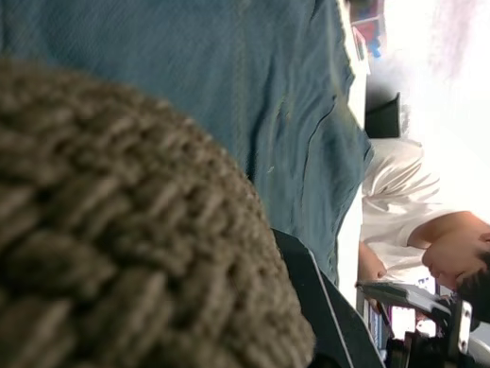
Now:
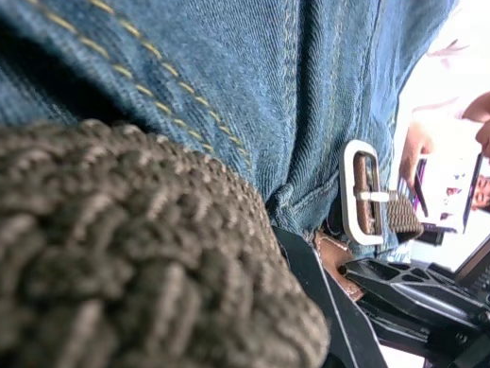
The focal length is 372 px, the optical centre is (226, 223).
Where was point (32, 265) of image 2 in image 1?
on the gripper
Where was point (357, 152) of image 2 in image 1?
hidden
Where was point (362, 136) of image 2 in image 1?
hidden
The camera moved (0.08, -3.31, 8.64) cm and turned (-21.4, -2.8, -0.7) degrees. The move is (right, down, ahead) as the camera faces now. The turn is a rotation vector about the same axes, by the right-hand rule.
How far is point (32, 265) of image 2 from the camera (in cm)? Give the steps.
Match in image 1: it moves with the camera, so can't triangulate
Estimated depth ≈ 4.5 cm
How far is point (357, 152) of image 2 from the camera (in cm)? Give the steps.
Match in image 1: hidden, so can't triangulate
Estimated depth ≈ 14.1 cm
